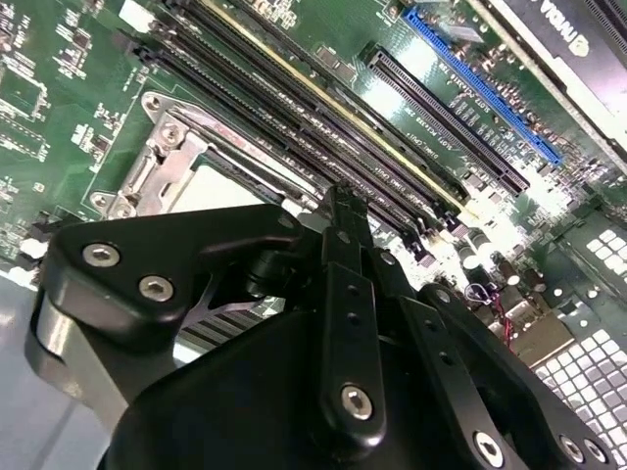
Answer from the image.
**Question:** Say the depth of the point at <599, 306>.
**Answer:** Approximately 17.8 cm.

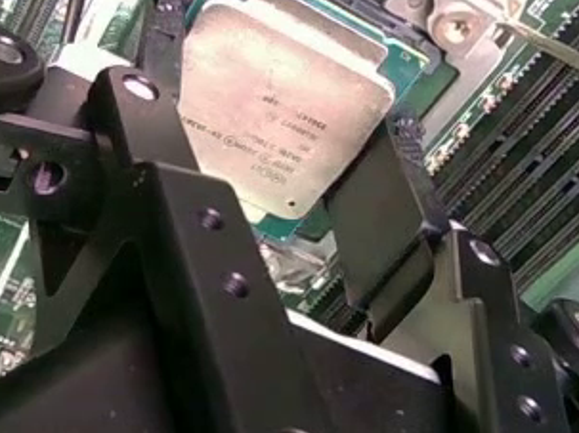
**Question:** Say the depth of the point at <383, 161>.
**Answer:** Approximately 14.6 cm.

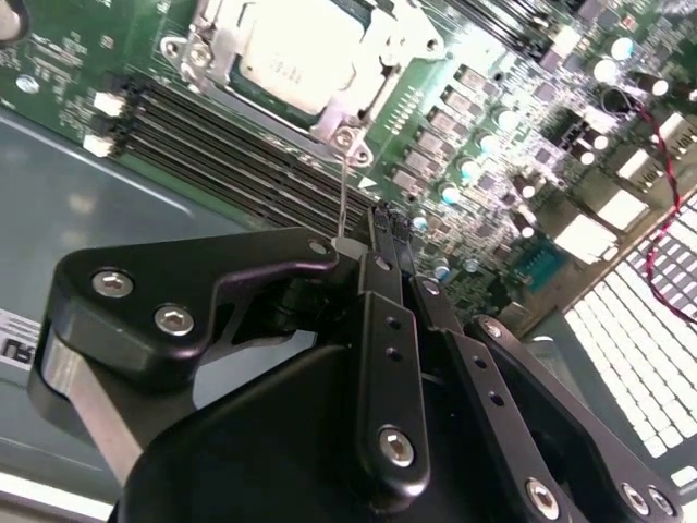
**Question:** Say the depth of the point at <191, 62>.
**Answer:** Approximately 18.0 cm.

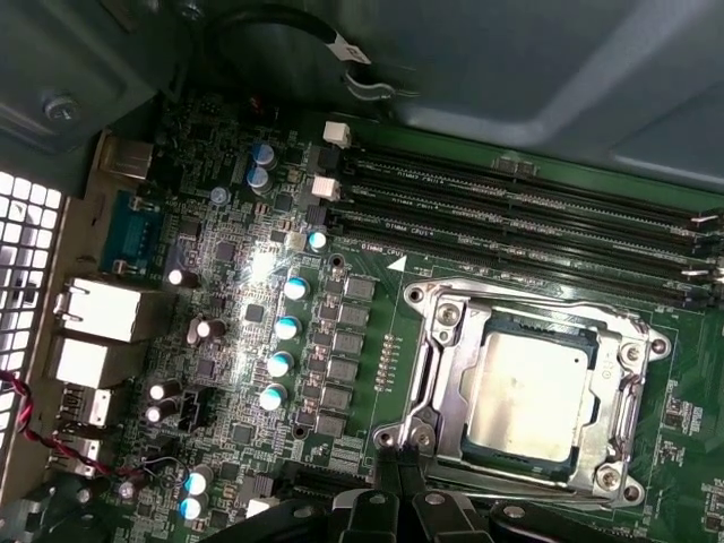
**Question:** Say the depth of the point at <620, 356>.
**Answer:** Approximately 16.4 cm.

